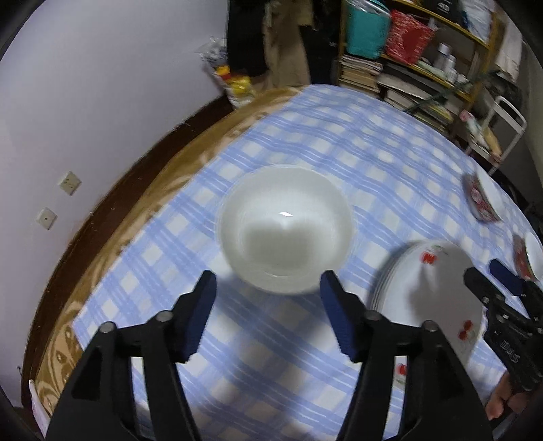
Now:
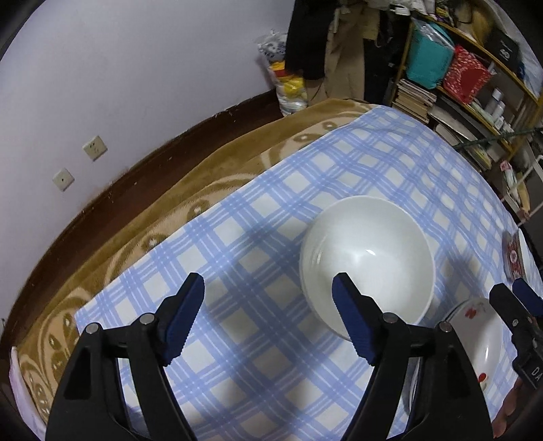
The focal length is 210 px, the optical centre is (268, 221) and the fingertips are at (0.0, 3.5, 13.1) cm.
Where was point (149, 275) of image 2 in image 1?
[123, 274]
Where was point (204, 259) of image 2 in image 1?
[161, 251]
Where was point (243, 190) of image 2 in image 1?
[185, 188]
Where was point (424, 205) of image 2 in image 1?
[355, 164]
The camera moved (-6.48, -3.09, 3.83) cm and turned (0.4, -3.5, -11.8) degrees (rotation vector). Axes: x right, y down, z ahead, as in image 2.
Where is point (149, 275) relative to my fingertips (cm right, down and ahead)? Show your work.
Match in image 1: (123, 274)
Lens distortion: too large to triangulate
Estimated depth ≈ 22.3 cm
Right of the camera ≈ -14.8 cm
Down from the camera ≈ 6.7 cm
From the fingertips = (right, down, depth) − fingertips = (-14.8, 6.7, 22.3) − (0.0, 3.5, 13.1) = (-14.8, 3.2, 9.2) cm
Would the fingertips close on that exact spot? no
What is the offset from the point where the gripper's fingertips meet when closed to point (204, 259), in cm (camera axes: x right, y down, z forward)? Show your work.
Match in image 1: (161, 251)
Lens distortion: too large to triangulate
Estimated depth ≈ 23.5 cm
Right of the camera ≈ -7.5 cm
Down from the camera ≈ 4.5 cm
From the fingertips = (right, down, depth) − fingertips = (-7.5, 4.5, 23.5) − (0.0, 3.5, 13.1) = (-7.5, 1.0, 10.4) cm
Would the fingertips close on that exact spot? no
